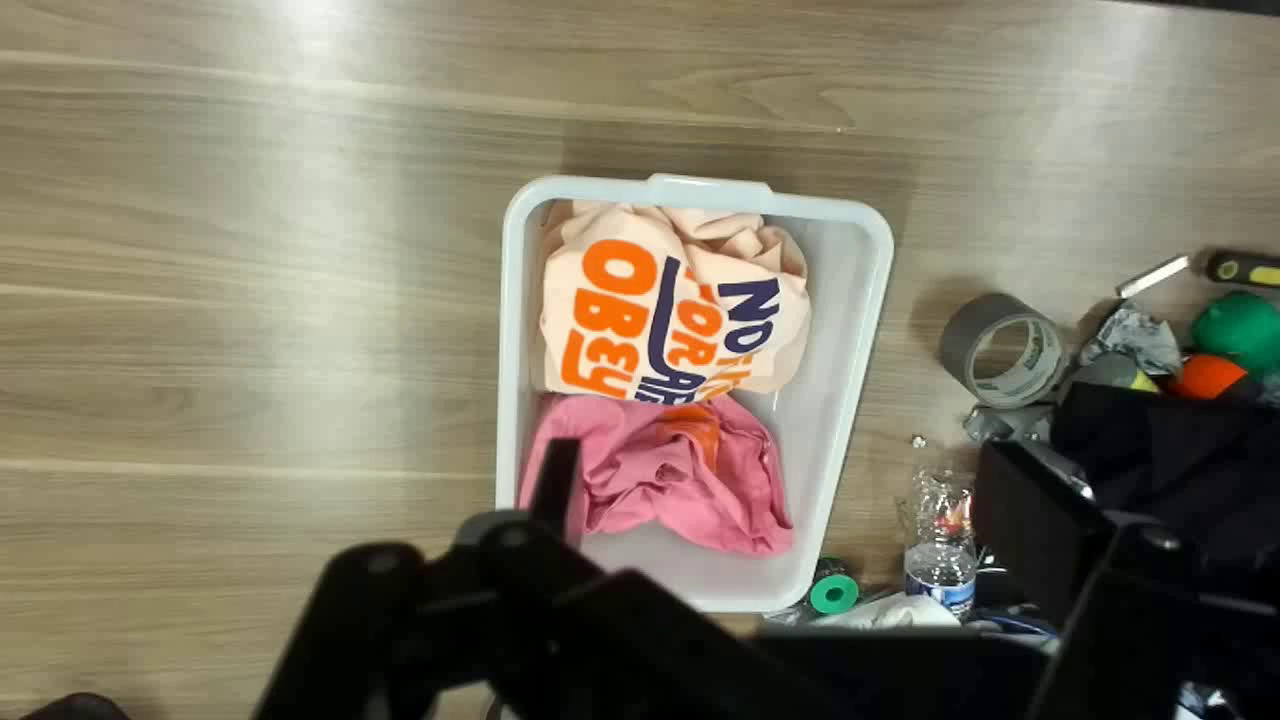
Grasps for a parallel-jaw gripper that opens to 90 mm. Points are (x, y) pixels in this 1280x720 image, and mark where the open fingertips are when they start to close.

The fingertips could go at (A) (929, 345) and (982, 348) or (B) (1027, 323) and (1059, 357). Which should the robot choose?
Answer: A

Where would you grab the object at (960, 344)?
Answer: [[1015, 346], [1072, 335]]

